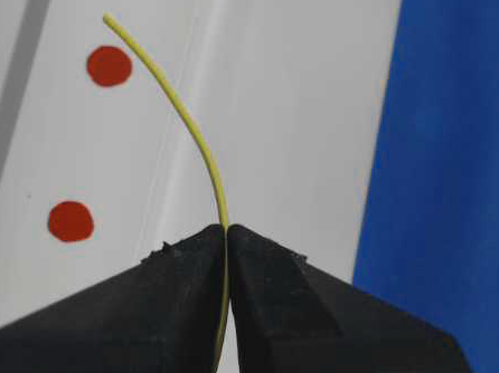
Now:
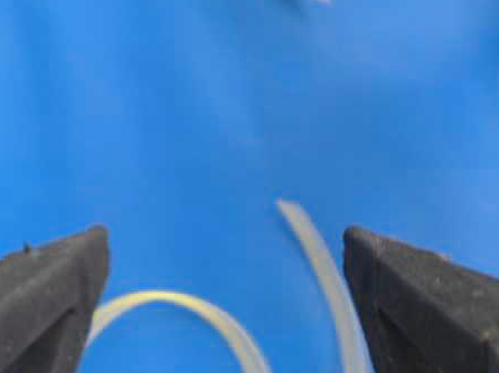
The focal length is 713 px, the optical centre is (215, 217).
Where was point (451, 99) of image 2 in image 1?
out of view
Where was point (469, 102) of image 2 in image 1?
out of view
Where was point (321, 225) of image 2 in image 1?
out of view
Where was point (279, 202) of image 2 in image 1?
out of view
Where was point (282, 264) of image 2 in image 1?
out of view
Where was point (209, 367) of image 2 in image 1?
out of view
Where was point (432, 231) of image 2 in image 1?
out of view
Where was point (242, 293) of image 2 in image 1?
out of view
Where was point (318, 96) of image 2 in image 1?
out of view
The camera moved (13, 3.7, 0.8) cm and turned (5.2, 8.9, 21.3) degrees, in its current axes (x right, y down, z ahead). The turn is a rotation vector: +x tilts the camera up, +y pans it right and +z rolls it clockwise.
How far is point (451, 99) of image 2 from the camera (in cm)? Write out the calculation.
Same point in image 1: out of view, so can't triangulate
Depth by eye ~ 34.2 cm
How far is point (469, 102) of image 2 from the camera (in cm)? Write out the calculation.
Same point in image 1: out of view, so can't triangulate
Depth by eye ~ 34.3 cm
